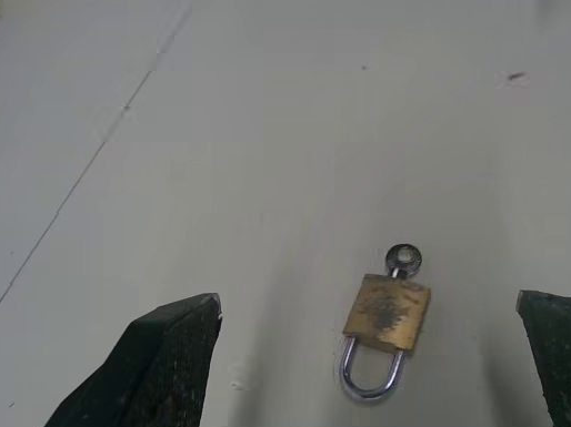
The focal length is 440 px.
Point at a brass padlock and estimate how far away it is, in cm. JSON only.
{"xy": [387, 313], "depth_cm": 14.4}
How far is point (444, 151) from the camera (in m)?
0.18
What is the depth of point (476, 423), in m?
0.13
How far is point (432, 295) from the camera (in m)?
0.15
